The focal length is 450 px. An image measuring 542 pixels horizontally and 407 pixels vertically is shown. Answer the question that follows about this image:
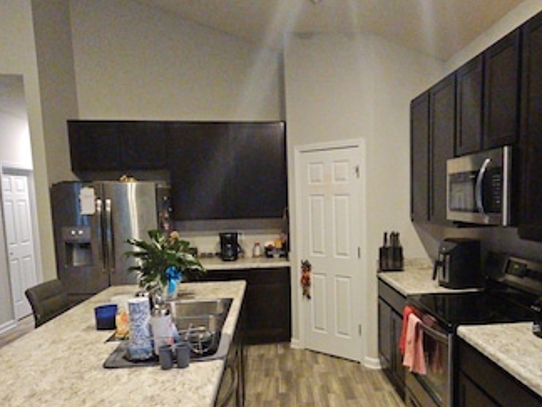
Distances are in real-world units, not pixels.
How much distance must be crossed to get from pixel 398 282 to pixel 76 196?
2926mm

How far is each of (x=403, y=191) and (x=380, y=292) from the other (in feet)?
3.09

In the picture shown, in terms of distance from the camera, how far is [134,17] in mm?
5221

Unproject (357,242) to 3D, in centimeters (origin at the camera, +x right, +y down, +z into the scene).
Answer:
(79, 35, 393)

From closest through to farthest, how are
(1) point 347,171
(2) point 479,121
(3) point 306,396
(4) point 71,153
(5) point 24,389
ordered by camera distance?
(5) point 24,389
(2) point 479,121
(3) point 306,396
(1) point 347,171
(4) point 71,153

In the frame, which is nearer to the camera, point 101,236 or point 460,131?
point 460,131

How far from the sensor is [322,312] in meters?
4.25

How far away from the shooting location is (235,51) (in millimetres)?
5235

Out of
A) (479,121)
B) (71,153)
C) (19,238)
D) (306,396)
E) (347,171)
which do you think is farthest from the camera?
(19,238)

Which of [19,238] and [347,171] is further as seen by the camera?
[19,238]

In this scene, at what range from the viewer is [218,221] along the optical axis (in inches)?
204

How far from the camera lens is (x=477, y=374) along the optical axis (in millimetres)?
1843

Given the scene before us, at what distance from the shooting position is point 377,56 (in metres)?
3.94

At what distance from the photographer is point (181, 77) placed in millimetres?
5222

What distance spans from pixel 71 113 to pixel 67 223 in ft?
4.30

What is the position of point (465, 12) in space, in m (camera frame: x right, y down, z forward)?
(1.34, -1.29, 3.05)

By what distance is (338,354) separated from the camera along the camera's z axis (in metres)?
4.10

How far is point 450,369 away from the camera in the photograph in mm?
2060

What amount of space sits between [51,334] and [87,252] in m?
2.18

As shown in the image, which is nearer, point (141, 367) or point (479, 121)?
point (141, 367)

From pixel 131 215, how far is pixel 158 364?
2.82m

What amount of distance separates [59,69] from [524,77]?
13.9ft

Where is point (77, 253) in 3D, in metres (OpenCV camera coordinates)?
(-1.73, 0.49, 4.37)
